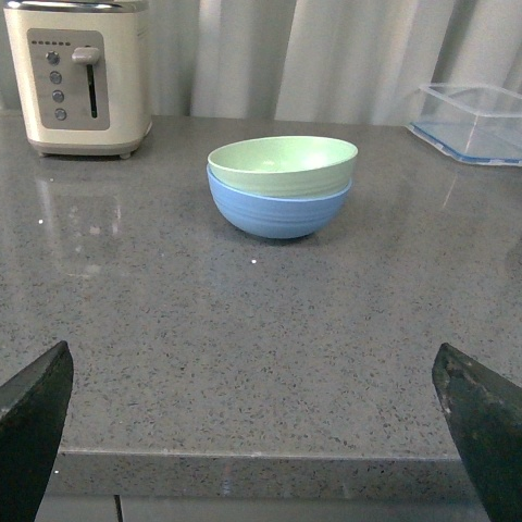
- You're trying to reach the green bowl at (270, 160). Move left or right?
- right
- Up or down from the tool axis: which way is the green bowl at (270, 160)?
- down
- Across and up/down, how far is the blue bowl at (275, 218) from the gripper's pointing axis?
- 48 mm right; 77 mm down
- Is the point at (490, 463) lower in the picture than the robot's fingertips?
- yes
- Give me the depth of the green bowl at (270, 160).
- roughly 451 mm
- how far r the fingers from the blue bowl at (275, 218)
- roughly 275 mm
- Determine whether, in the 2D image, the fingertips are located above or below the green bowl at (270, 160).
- below
